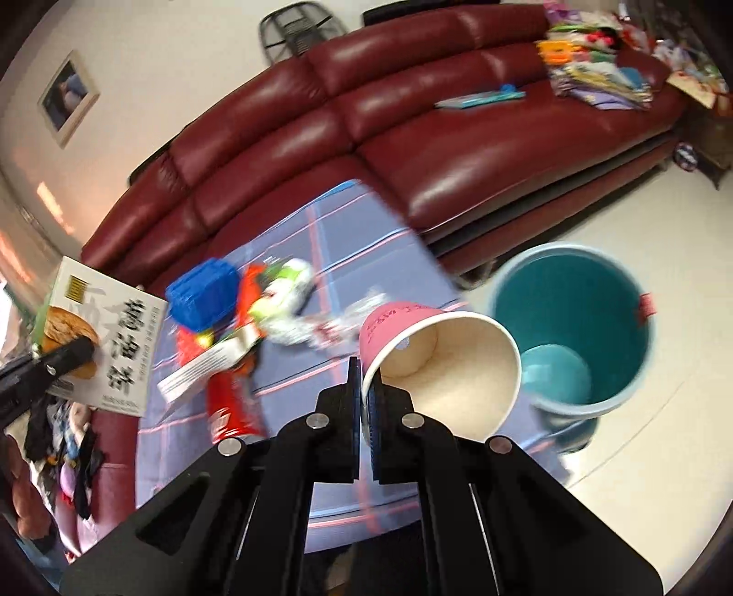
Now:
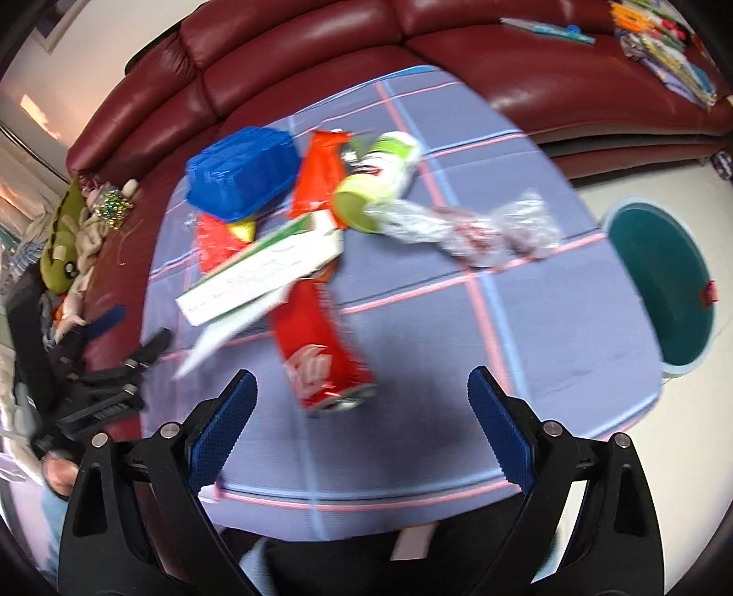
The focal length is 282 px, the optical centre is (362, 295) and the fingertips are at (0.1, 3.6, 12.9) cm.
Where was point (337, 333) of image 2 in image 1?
[241, 406]
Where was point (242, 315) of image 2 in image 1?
[193, 394]
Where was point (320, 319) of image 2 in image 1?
[230, 397]
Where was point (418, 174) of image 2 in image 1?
[315, 289]
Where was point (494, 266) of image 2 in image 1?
[347, 354]
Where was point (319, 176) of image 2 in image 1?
[248, 299]
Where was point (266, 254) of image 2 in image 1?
[207, 355]
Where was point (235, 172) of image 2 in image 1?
[195, 297]
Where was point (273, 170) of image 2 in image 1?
[223, 294]
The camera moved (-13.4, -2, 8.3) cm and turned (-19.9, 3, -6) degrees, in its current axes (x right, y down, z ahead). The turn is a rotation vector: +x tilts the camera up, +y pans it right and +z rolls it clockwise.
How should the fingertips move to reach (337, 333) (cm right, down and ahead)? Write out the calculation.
Match in image 1: (241, 406)
Lens distortion: too large to triangulate
Estimated depth ~ 18.7 cm
Right of the camera = (x - centre x) * depth / focal length = (337 - 362) * 18.7 / 282 = -1.7 cm
Down from the camera = (y - centre y) * depth / focal length = (333 - 295) * 18.7 / 282 = 2.5 cm
Offset = (right, down, depth) - fingertips = (-1.7, 2.5, 18.7) - (0.1, 3.6, 12.9) = (-1.8, -1.1, 5.8) cm
If I closed now, would that point be between the fingertips? no
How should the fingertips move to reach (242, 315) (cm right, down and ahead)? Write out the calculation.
Match in image 1: (193, 394)
Lens distortion: too large to triangulate
Estimated depth ~ 20.9 cm
Right of the camera ~ -9.6 cm
Down from the camera ~ 1.6 cm
Offset = (right, down, depth) - fingertips = (-9.6, 1.6, 20.9) - (0.1, 3.6, 12.9) = (-9.7, -2.0, 8.0) cm
If I closed now, would that point be between the fingertips? no
